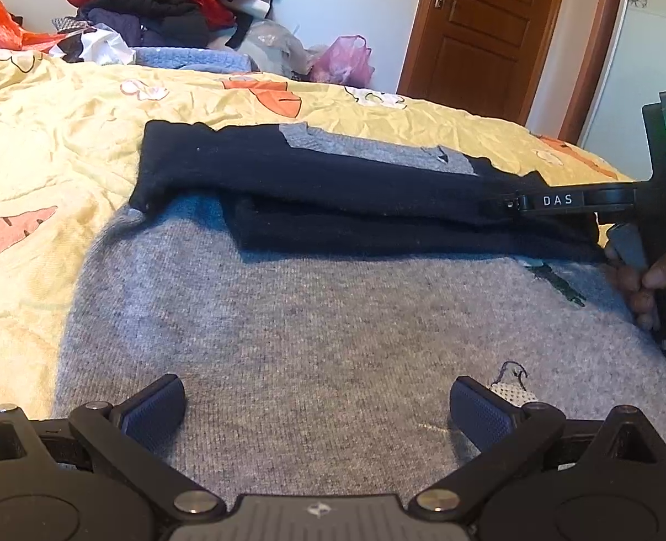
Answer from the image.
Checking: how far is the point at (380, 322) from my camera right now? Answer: That's 18.6 cm.
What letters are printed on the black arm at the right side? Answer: DAS
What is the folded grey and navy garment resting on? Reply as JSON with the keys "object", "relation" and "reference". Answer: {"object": "grey and navy garment", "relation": "on", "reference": "yellow bedding"}
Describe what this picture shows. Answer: A grey knit garment with dark navy sleeves folded across it lies on yellow patterned bedding, with black gripper parts in the foreground, another black device held by a hand at the right, and a pile of clothes and bags and a brown door behind.
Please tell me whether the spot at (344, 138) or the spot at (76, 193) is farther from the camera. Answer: The spot at (344, 138) is further away.
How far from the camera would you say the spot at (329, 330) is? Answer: Somewhere near 17.5 cm.
